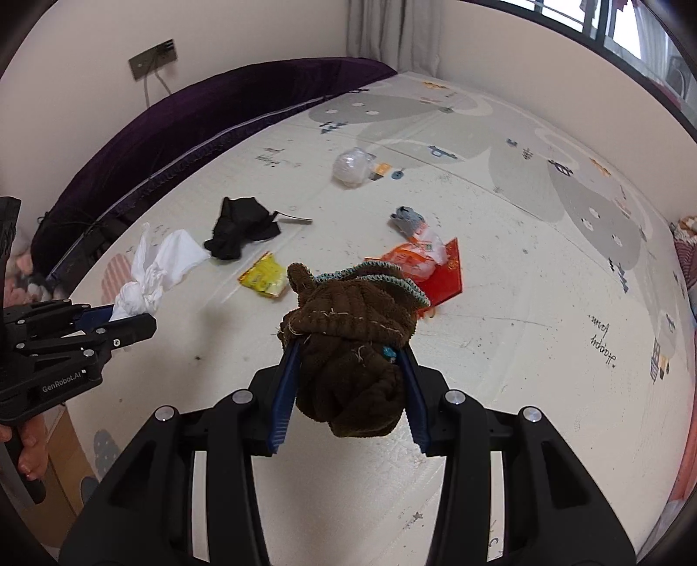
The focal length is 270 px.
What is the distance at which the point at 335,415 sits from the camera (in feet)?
0.325

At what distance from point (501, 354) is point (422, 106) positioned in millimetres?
796

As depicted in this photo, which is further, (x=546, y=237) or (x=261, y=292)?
(x=546, y=237)

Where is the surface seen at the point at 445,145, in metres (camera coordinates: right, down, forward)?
(0.239, -0.331, 0.569)

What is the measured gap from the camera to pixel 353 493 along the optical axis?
0.233 meters

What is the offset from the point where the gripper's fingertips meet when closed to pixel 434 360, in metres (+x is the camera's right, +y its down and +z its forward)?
(0.108, 0.065, 0.186)

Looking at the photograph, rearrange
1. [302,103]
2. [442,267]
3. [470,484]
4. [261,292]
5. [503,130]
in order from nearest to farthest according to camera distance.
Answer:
[470,484] → [442,267] → [261,292] → [503,130] → [302,103]

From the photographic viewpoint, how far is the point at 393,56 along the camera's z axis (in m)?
0.934

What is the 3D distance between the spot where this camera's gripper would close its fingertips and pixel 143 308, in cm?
14.3

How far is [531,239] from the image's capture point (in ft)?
1.331

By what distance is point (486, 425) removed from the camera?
6.1 cm

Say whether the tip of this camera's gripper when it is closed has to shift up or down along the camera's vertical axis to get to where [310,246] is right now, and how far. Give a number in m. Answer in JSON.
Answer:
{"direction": "up", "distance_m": 0.089}

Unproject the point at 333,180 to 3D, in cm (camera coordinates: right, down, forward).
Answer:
(-3.0, -19.4, 49.6)

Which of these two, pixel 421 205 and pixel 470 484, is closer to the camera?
pixel 470 484

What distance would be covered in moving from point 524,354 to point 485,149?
0.529 metres

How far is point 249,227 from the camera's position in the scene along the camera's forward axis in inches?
15.33

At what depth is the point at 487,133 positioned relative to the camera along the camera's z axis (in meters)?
0.635

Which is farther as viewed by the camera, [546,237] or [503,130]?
[503,130]

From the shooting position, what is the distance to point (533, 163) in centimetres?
55.9

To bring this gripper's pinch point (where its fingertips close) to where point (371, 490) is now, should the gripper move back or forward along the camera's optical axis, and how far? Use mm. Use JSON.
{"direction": "forward", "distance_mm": 105}

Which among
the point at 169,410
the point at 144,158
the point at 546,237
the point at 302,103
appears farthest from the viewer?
the point at 302,103

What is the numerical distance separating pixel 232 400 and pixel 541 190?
699mm

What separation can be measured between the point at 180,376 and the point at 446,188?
557 millimetres

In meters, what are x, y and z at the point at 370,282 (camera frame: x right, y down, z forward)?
(0.010, 0.001, 0.117)

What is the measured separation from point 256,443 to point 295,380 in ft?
0.118

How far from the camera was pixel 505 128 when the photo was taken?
26.43 inches

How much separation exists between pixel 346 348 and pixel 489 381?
0.287 metres
